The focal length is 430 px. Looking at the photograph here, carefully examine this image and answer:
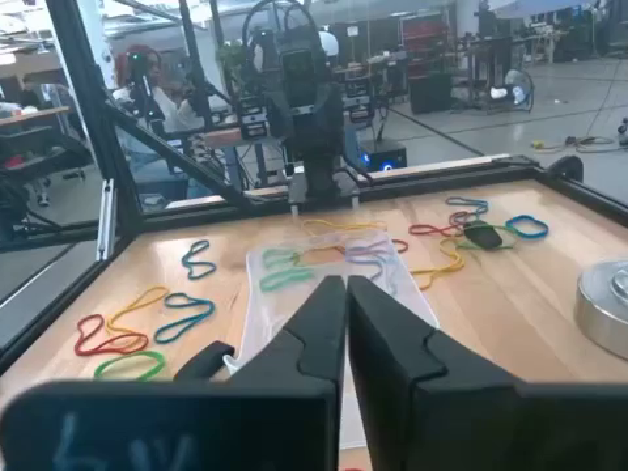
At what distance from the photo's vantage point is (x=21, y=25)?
133.99 inches

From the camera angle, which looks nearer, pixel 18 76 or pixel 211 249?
pixel 211 249

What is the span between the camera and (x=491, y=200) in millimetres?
686

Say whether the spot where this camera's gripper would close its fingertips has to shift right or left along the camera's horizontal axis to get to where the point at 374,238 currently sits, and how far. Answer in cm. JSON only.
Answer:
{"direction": "right", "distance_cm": 7.9}

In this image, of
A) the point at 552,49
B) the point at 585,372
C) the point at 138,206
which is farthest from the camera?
the point at 552,49

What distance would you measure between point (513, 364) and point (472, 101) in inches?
162.15

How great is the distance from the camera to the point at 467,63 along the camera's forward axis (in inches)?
153.93

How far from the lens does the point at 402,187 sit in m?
0.768

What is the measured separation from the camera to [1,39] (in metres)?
3.358

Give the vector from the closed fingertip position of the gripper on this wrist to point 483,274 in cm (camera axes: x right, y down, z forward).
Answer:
(18.0, 2.4, 36.7)

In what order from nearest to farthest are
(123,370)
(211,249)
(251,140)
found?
(123,370), (251,140), (211,249)

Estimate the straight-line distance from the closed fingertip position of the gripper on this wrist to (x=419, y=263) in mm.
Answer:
428

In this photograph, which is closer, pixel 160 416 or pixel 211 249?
pixel 160 416

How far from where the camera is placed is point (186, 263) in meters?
0.619

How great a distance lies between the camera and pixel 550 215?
1.981ft

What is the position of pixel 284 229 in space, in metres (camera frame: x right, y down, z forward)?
(-0.049, -0.010, 0.697)

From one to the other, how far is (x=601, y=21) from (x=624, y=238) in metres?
4.523

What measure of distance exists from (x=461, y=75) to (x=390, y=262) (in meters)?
3.921

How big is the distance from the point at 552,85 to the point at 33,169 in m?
4.437

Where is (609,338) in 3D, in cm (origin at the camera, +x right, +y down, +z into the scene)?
(23.0, 8.0, 33.5)

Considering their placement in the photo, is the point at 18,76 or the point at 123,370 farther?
the point at 18,76

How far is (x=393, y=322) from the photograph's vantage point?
8.2 centimetres

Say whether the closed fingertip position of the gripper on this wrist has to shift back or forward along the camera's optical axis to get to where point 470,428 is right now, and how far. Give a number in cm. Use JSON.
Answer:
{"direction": "back", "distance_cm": 6.1}

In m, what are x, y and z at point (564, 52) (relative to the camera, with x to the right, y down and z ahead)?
(2.328, -1.697, 3.986)

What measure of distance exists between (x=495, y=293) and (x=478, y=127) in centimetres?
395.8

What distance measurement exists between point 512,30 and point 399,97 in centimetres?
117.3

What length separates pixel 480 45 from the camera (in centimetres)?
387.3
